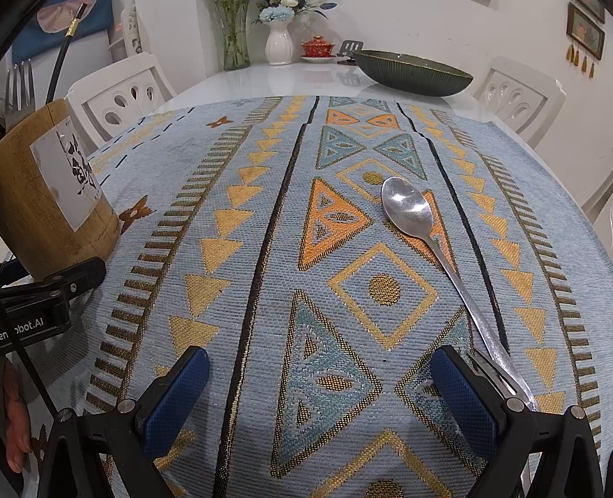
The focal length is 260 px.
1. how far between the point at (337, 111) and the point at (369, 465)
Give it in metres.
Just about 0.368m.
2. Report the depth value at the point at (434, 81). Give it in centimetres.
It's 36.4cm away.
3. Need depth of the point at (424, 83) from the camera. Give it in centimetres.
I'd say 37.9cm.
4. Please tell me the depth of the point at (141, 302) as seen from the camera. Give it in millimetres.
It's roughly 124mm from the lens.
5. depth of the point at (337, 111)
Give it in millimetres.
320mm.
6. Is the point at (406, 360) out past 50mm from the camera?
Yes.
